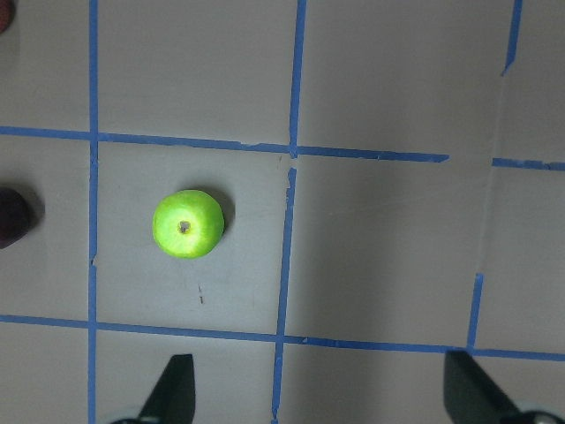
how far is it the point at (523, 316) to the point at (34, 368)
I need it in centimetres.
62.7 cm
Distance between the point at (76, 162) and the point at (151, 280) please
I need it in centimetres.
16.9 cm
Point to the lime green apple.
(187, 224)
